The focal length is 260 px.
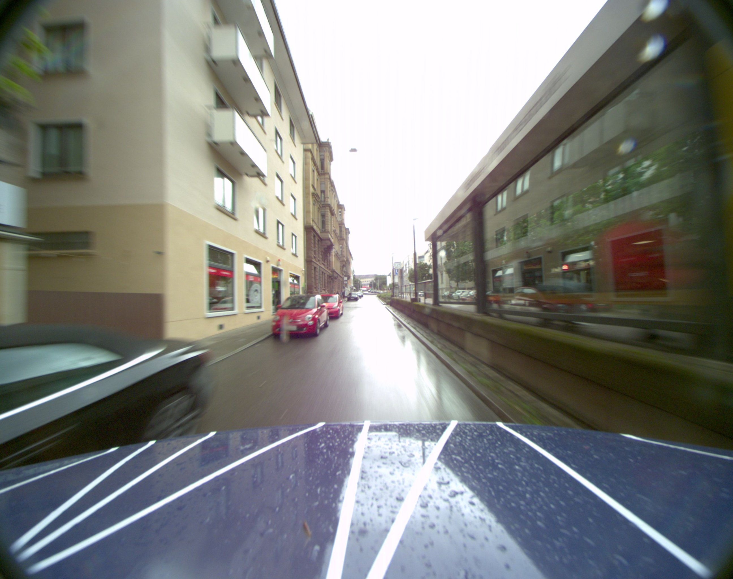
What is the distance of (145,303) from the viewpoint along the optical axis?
6.36m

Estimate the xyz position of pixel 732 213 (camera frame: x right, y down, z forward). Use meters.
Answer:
(2.21, -0.48, 1.56)

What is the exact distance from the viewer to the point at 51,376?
168 centimetres

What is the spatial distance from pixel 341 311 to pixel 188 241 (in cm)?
950

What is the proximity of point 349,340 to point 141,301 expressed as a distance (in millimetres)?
5736

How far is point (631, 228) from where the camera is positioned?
2273mm

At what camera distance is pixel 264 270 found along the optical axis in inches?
540

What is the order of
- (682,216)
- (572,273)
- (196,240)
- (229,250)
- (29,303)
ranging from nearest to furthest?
(682,216), (572,273), (29,303), (196,240), (229,250)

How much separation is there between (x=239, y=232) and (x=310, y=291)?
46.8ft

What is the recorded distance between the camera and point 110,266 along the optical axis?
6.95m

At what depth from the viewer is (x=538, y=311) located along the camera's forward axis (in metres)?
3.48

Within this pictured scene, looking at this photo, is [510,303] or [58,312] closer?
[510,303]

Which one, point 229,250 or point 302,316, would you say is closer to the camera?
point 302,316

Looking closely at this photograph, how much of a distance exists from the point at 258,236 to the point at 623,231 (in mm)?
13479

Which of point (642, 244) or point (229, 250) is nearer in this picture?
point (642, 244)

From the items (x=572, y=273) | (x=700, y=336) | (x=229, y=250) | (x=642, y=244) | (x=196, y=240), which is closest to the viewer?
(x=700, y=336)

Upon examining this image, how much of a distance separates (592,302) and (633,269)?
0.51 meters

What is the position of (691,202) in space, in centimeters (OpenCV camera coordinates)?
(222, -61, 177)

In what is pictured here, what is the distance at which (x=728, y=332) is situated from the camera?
1574 millimetres

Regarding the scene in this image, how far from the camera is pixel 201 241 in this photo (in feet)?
28.1

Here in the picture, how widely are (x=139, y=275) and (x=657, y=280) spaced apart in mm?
9823

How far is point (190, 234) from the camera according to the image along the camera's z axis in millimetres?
8057

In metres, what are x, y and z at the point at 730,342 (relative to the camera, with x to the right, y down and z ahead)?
(2.18, 0.30, 1.55)
